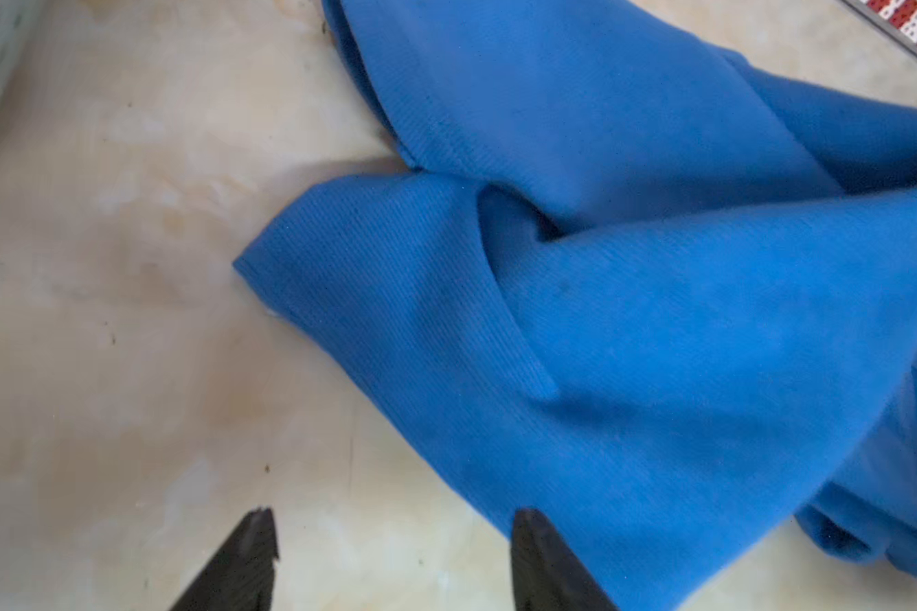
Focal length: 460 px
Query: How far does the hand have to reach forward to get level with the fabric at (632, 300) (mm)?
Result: 51 millimetres
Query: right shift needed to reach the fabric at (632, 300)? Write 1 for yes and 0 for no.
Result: 1
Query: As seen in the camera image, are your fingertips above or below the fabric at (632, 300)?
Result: below
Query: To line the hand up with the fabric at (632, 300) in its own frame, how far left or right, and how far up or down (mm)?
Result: right 70 millimetres, up 23 millimetres
